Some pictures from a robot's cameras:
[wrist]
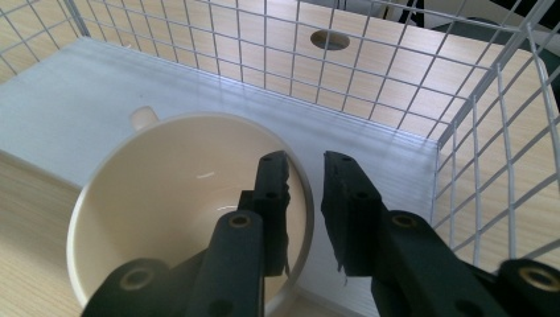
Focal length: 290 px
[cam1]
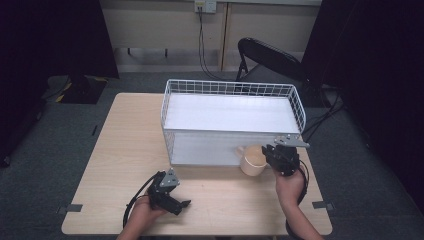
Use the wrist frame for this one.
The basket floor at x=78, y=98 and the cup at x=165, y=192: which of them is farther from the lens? the basket floor
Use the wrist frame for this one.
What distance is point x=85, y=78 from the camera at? about 0.282 m
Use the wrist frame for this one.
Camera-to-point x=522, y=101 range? about 0.302 m
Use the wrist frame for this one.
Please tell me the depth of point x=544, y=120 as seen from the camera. about 0.286 m
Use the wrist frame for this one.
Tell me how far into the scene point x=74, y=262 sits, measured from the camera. about 0.092 m
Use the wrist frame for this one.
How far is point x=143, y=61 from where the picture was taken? about 0.302 m
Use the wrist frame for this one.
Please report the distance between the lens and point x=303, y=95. about 0.292 m
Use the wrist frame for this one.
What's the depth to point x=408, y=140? about 0.242 m
